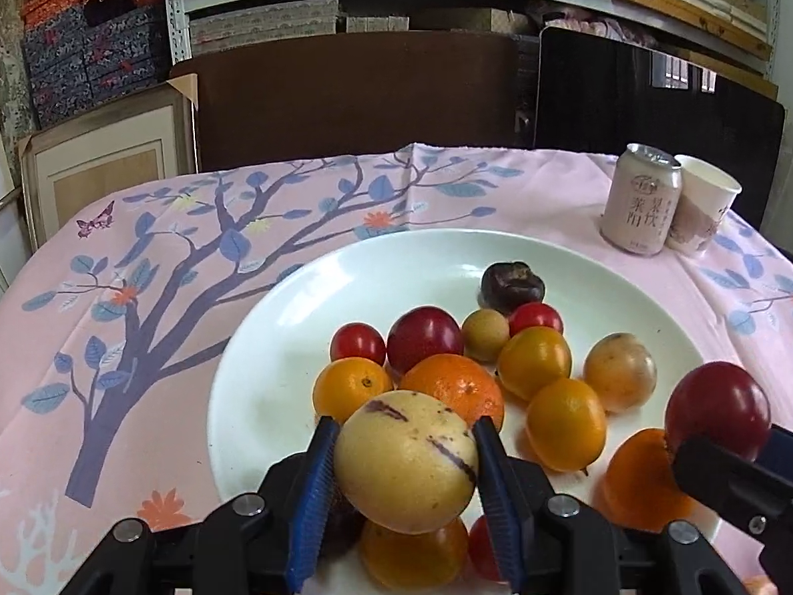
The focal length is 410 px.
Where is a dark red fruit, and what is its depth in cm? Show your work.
Position in the image: (356, 340)
Opposite edges: (331, 340), (384, 345)
Span in the image = √((384 − 331)² + (345 − 340)²) = 53 px
True span ≈ 2.6 cm
Depth = focal length × true span ÷ span in the image = 410 × 2.6 ÷ 53 = 20.1 cm
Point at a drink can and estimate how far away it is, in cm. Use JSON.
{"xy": [645, 187], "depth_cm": 28.2}
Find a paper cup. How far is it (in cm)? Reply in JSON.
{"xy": [709, 189], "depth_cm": 27.1}
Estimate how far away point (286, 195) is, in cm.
38.0
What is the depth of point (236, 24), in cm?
76.7
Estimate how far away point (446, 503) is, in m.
0.094
